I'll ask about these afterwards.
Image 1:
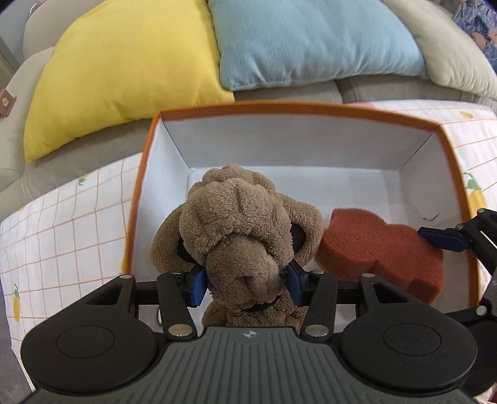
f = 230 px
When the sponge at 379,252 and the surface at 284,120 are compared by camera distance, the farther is the surface at 284,120.
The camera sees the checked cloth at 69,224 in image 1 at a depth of 272 millimeters.
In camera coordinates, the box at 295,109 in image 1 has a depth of 181 millimeters.
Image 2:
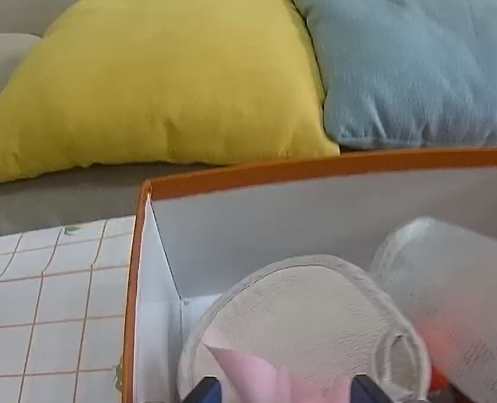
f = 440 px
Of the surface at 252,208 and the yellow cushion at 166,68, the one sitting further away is the yellow cushion at 166,68.
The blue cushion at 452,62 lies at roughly 433 millimeters from the camera.
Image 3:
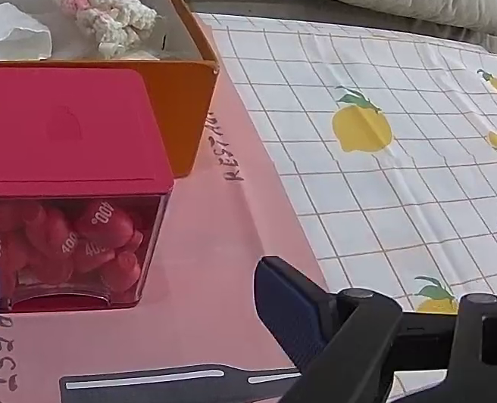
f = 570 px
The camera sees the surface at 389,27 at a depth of 873 millimeters.
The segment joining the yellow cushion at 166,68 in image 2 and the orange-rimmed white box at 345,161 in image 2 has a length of 246 millimeters.
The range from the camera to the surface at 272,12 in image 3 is 785 millimeters.
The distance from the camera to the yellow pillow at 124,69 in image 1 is 246 millimeters.
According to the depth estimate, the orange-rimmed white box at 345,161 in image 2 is 265 millimeters from the camera.
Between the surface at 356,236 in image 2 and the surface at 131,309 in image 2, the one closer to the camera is the surface at 131,309 in image 2.
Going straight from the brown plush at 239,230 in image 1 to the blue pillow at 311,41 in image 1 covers 306 millimeters.
